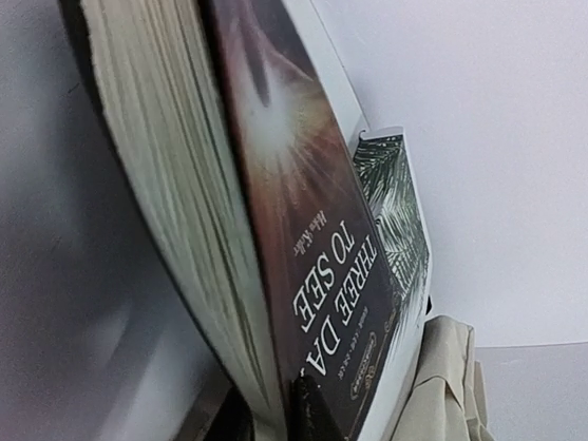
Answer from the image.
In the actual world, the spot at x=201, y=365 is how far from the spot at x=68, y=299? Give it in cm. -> Approximately 6.4 centimeters.
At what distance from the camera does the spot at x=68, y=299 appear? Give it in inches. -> It's about 3.5 inches away.
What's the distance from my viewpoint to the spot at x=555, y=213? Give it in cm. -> That's 43.8 centimeters.
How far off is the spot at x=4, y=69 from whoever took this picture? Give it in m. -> It's 0.073 meters away.
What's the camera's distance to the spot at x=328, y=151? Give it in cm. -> It's roughly 15.0 centimeters from the lens.
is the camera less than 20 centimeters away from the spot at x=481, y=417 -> Nope
